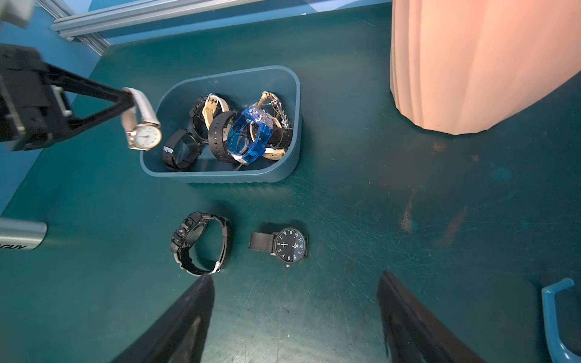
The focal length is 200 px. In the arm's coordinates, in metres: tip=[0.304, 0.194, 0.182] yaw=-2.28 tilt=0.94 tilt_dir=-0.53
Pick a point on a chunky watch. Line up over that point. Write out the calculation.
Chunky watch: pixel (287, 243)
Going straight down, the gripper lands at: (325, 284)
Error right in the picture ≈ -0.042 m
Error up in the picture ≈ 0.043 m
Picture right, in the arm's axes = (cos(yaw), sin(yaw)) = (cos(-2.28), sin(-2.28)) = (-0.651, -0.759)
Picture up, in the arm's axes = (-sin(yaw), cos(yaw)) = (0.759, -0.651)
Move = error right · picture right + error up · picture up = -0.042 · (-0.651, -0.759) + 0.043 · (0.759, -0.651) = (0.060, 0.004) m
New position = tip + move = (0.304, 0.194) + (0.060, 0.004) = (0.364, 0.198) m
Distance to move = √(0.060² + 0.004²) = 0.060 m
Lined up to begin with (within 0.02 m)? 0.060 ≥ 0.02, so no
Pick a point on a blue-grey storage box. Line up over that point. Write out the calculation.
Blue-grey storage box: pixel (239, 86)
Going straight down, the gripper lands at: (325, 284)
Error right in the picture ≈ -0.116 m
Error up in the picture ≈ 0.272 m
Picture right, in the arm's axes = (cos(yaw), sin(yaw)) = (cos(-2.28), sin(-2.28)) = (-0.651, -0.759)
Picture up, in the arm's axes = (-sin(yaw), cos(yaw)) = (0.759, -0.651)
Move = error right · picture right + error up · picture up = -0.116 · (-0.651, -0.759) + 0.272 · (0.759, -0.651) = (0.282, -0.089) m
New position = tip + move = (0.304, 0.194) + (0.282, -0.089) = (0.586, 0.105) m
Distance to move = √(0.282² + (-0.089)²) = 0.296 m
Lined up to begin with (within 0.02 m)? 0.296 ≥ 0.02, so no
